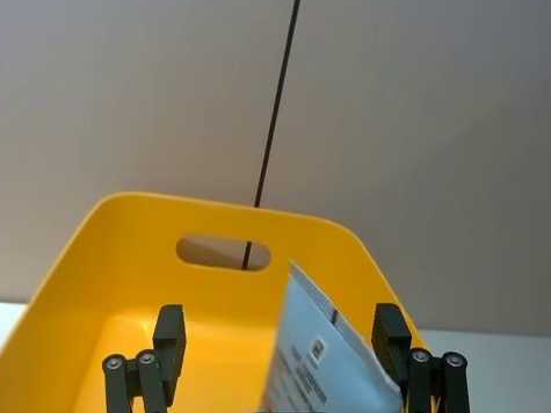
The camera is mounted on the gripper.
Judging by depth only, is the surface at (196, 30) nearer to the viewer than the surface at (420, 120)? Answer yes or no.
Yes
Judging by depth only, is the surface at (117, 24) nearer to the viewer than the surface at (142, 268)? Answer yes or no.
Yes
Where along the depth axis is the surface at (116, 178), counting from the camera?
35.7 cm
